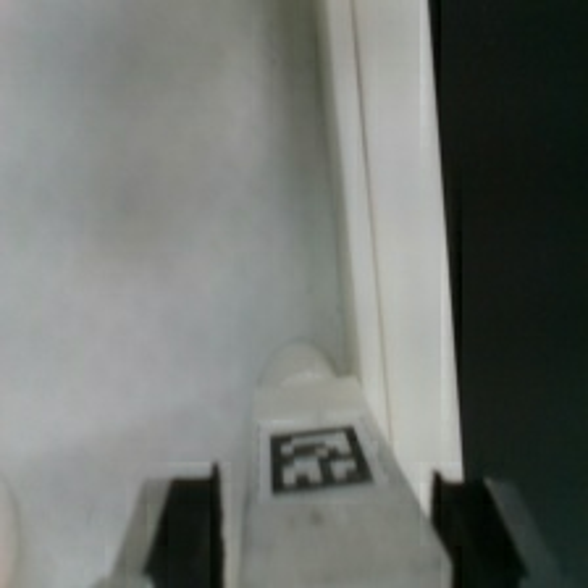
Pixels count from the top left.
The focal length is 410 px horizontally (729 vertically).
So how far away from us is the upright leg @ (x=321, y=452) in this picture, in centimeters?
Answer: 9.1 centimeters.
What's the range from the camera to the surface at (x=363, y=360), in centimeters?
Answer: 12.2 centimeters.
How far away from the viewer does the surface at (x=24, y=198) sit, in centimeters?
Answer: 13.4 centimeters.
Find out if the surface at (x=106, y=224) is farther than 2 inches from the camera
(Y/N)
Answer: Y.
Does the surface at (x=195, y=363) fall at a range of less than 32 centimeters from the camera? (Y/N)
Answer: Y.
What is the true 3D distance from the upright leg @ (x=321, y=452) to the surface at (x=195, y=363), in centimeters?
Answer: 6.6 centimeters.
